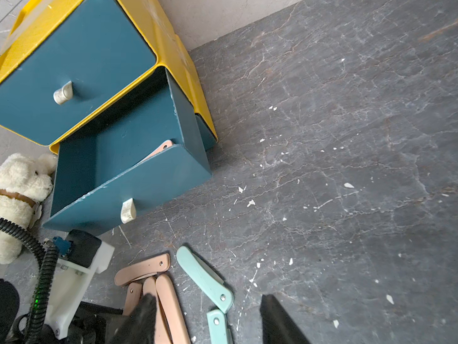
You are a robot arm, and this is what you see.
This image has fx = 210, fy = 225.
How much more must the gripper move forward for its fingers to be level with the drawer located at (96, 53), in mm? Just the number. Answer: 165
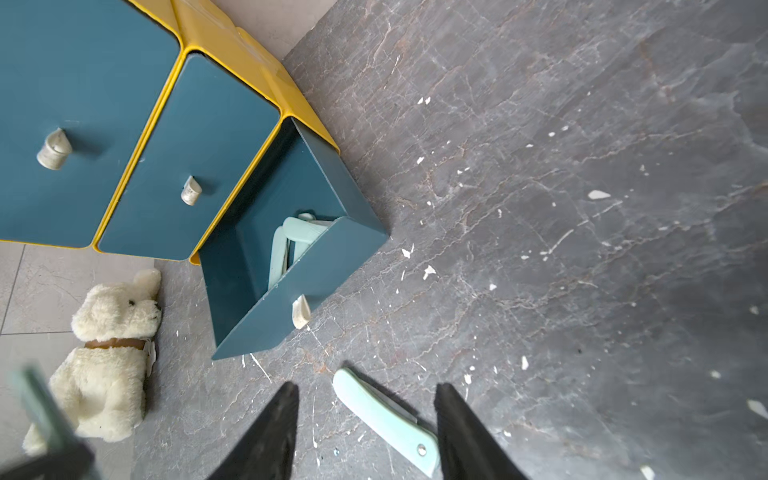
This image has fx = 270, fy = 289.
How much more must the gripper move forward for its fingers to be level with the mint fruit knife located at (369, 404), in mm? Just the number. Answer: 74
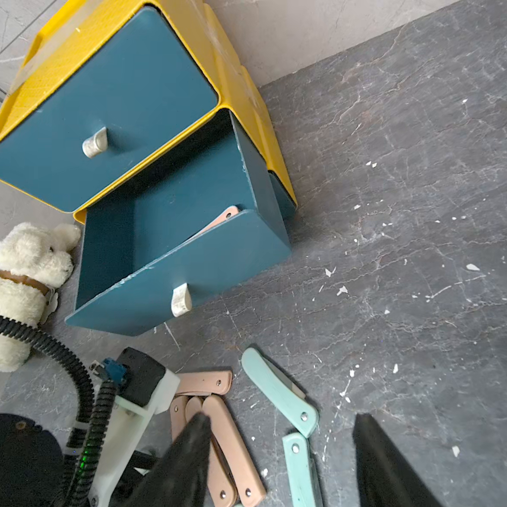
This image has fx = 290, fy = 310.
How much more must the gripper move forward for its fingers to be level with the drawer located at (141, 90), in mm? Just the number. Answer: 172
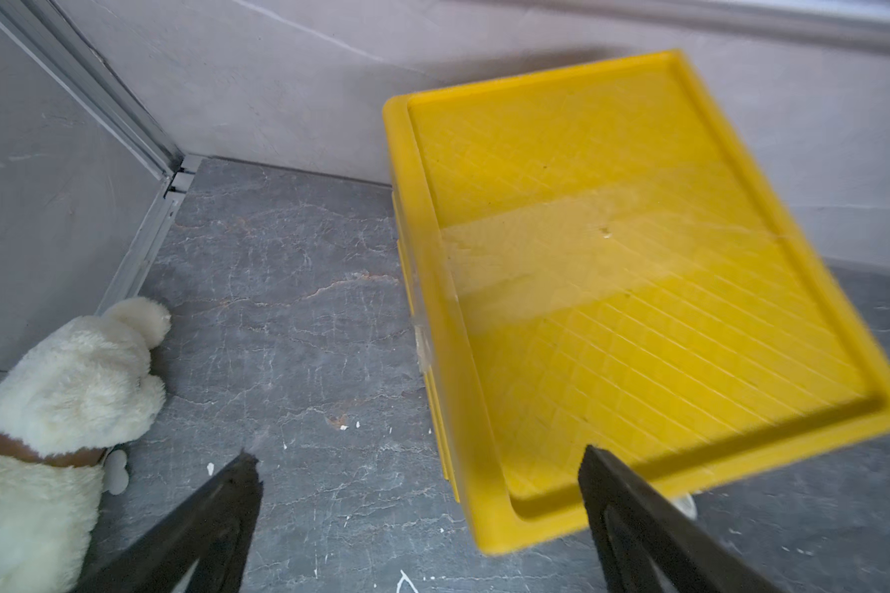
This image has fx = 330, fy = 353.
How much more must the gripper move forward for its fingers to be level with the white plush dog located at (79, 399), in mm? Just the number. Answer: 125
